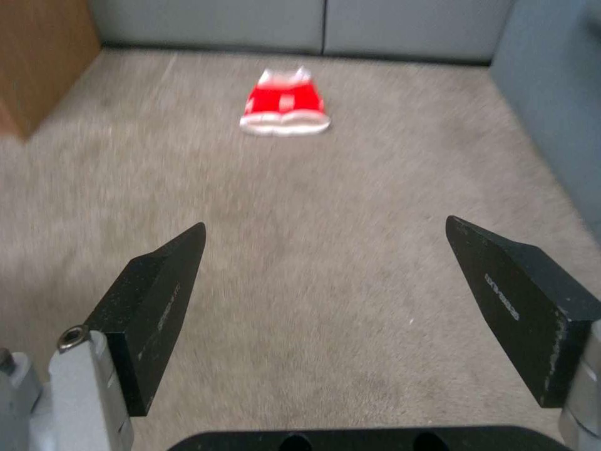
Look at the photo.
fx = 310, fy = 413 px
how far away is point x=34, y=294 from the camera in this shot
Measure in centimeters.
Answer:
37.5 centimeters.
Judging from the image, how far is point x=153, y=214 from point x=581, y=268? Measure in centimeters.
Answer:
61.4 centimeters.
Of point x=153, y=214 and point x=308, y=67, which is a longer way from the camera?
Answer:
Point x=308, y=67.
